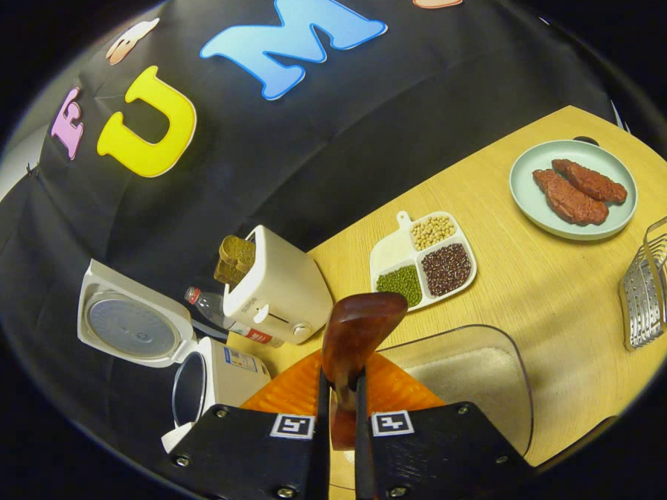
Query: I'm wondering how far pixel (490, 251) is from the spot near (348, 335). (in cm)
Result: Roughly 27.9 cm
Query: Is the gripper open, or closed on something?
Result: Closed on something
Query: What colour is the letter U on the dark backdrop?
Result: Yellow
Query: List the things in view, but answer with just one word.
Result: Kitchenware
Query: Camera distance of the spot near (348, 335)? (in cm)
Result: Roughly 8.0 cm
